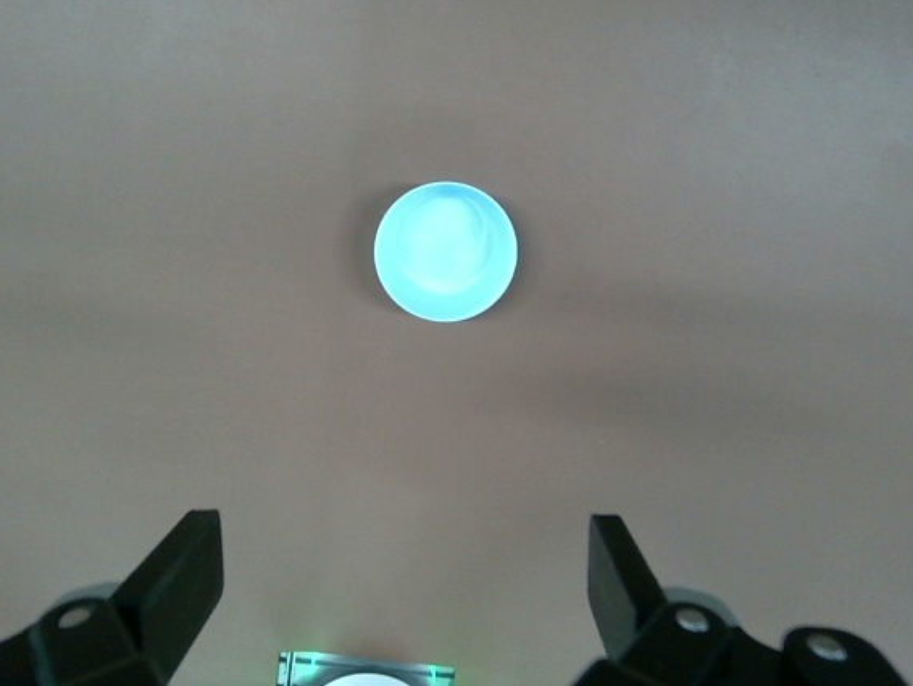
What's the approach distance from the fingertips to the blue bowl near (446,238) (cm)? A rough figure will do. -> 41
How far should the fingers shift up or down, in the wrist frame, to be in line with the blue bowl (cm)? A rough figure will do. -> 7 up
how far sideways is the blue bowl from the tool tip
Give it in cm. A rough figure will do. -> 1 right
